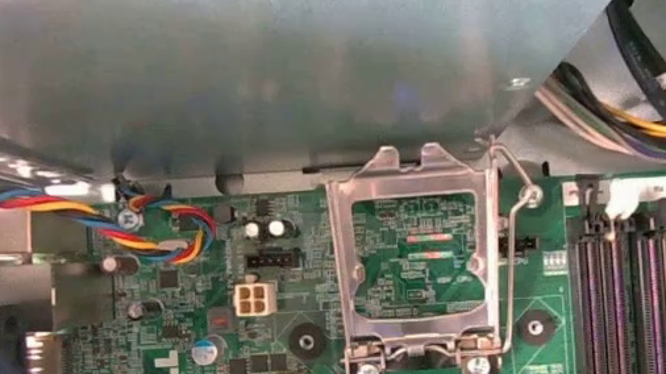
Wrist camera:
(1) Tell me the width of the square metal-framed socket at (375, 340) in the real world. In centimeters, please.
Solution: I'd say 4.8 centimeters.
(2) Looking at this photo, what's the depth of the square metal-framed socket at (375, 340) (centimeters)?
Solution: About 16.8 centimeters.
